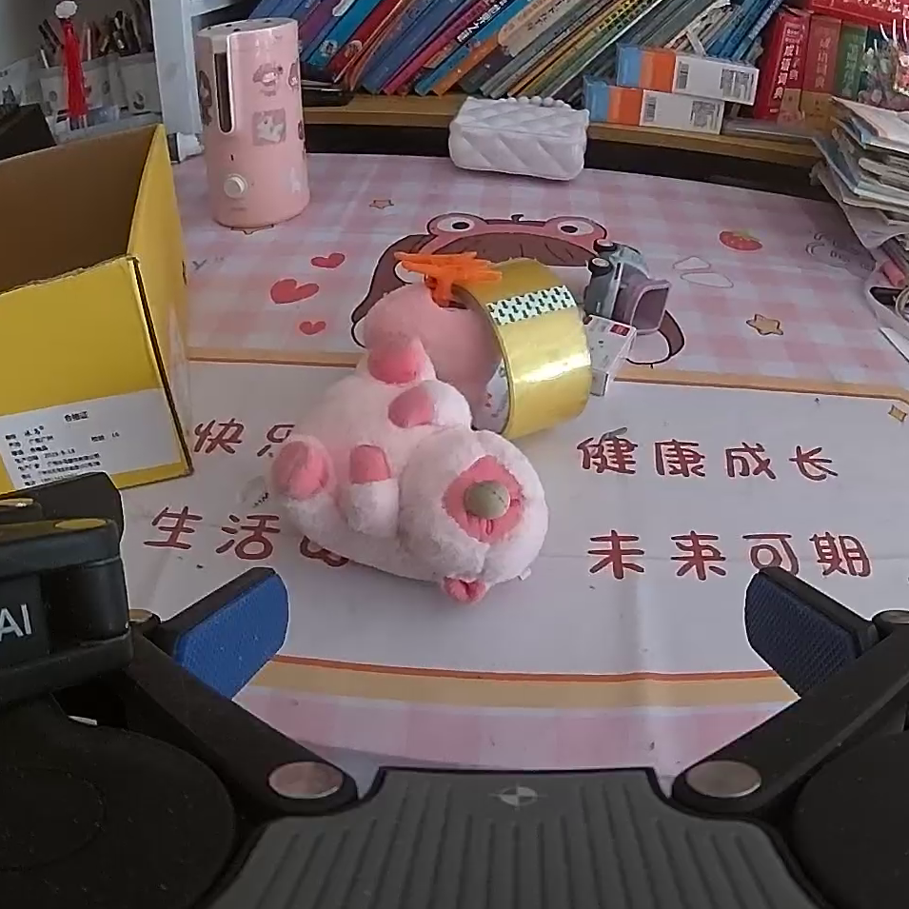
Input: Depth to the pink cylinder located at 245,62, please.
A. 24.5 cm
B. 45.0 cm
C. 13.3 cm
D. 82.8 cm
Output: B
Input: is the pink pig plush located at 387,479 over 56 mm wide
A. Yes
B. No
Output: A
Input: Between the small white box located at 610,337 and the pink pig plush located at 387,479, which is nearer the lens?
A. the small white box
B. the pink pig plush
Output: B
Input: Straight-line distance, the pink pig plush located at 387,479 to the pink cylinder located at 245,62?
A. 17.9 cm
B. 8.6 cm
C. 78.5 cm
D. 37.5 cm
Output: D
